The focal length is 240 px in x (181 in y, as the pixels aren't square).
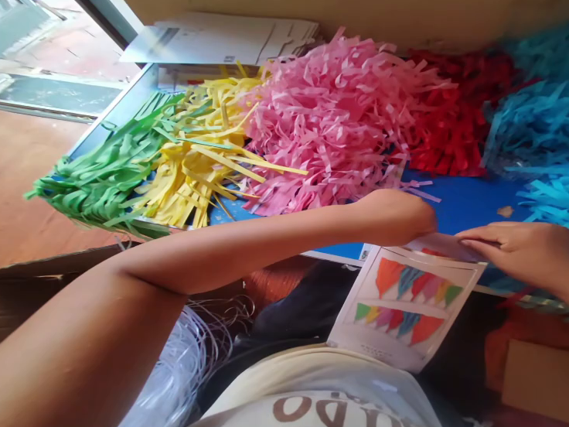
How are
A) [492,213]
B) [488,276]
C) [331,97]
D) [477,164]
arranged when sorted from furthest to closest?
1. [331,97]
2. [477,164]
3. [492,213]
4. [488,276]

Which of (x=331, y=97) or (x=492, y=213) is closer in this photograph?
(x=492, y=213)

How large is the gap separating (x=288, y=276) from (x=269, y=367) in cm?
54.4

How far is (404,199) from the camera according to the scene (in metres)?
0.232

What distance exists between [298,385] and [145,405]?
26.0 centimetres

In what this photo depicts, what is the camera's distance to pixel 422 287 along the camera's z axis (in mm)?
255

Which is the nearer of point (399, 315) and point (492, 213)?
point (399, 315)

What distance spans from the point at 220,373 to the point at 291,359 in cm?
12.2

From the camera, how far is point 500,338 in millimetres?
414

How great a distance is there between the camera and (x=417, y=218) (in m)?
0.215

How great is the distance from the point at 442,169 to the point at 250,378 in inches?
20.21

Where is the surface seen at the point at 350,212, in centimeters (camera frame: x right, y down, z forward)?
(6.2, -0.1, 22.3)

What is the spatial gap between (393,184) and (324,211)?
20.0cm

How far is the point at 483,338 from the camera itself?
1.059 feet

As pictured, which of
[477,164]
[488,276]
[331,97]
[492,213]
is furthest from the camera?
[331,97]

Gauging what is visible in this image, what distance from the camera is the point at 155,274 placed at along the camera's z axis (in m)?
0.236

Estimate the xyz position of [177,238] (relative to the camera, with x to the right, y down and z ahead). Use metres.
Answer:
(-0.095, 0.033, 0.253)

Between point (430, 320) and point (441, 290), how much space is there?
0.062 m

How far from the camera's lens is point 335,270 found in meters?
0.405

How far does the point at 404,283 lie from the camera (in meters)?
0.263

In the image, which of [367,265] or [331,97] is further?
[331,97]

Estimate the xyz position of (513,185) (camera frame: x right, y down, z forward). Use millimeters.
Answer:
(351, -61, 316)

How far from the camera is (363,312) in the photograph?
307 millimetres
